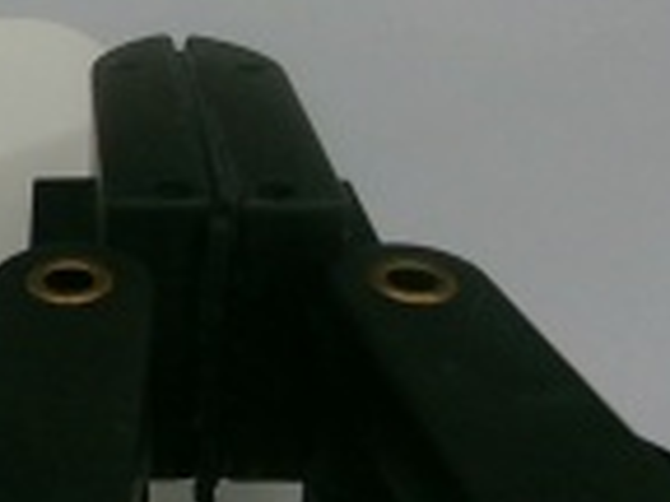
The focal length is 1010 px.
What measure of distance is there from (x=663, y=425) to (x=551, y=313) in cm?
2.1

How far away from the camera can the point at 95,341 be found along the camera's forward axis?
0.070 meters

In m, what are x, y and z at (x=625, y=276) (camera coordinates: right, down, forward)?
(0.043, 0.003, 0.170)

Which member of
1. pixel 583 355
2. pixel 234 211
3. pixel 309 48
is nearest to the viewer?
pixel 234 211

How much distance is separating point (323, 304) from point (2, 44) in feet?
0.233

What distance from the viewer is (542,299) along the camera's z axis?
0.165m

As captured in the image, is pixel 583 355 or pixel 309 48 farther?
pixel 309 48

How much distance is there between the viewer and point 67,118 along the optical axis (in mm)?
125

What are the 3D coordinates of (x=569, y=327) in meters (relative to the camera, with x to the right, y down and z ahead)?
(0.034, 0.011, 0.164)

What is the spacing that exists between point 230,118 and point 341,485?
37mm

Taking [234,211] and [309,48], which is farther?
[309,48]

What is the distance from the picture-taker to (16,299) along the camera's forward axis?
73 millimetres

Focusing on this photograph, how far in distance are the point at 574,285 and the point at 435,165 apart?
0.094ft

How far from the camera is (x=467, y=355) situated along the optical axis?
7.5cm

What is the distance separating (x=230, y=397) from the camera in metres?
0.090

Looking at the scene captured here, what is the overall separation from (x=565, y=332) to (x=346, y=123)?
0.157 feet

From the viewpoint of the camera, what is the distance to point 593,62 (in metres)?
0.192

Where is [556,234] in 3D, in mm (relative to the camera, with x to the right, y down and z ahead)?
(34, -3, 172)

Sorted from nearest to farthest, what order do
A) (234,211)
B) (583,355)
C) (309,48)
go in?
1. (234,211)
2. (583,355)
3. (309,48)

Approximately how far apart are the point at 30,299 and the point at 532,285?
0.348 ft

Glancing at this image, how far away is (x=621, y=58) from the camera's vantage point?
0.193 meters

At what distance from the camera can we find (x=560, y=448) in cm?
6.7
